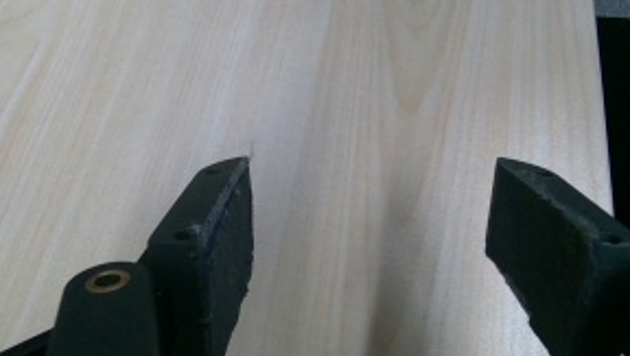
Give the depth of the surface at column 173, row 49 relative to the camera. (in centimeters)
20 centimeters
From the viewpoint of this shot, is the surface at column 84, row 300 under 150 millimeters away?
yes
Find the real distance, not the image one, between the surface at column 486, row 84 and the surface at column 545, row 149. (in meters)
0.03 meters
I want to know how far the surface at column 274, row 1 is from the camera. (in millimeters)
204 millimeters
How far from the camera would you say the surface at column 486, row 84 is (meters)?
0.18 meters
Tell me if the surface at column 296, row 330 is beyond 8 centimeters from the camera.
yes
